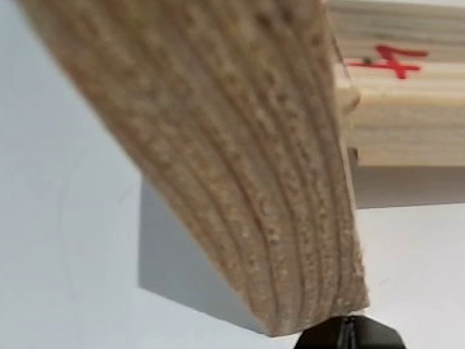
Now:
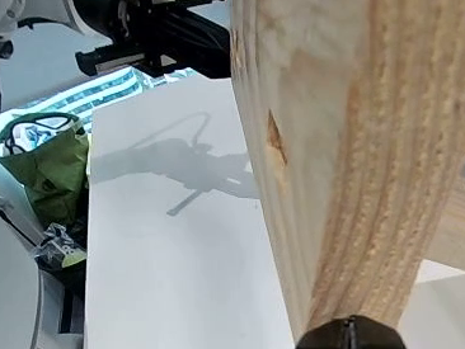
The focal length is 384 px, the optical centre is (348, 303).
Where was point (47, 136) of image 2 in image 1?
out of view
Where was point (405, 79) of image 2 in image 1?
moved
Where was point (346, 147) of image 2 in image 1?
moved
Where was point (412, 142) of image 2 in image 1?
moved
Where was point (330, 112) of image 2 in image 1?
moved
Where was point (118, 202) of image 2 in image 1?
out of view
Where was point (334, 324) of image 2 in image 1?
on the gripper
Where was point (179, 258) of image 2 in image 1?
out of view
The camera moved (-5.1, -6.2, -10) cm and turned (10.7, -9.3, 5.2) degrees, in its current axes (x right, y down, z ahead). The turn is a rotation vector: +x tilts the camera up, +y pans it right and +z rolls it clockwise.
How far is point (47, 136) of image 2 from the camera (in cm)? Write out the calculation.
In image 1: out of view, so can't triangulate
Depth ≈ 120.1 cm
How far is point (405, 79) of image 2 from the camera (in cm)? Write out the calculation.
In image 1: it moved, so can't triangulate
Depth ≈ 6.7 cm
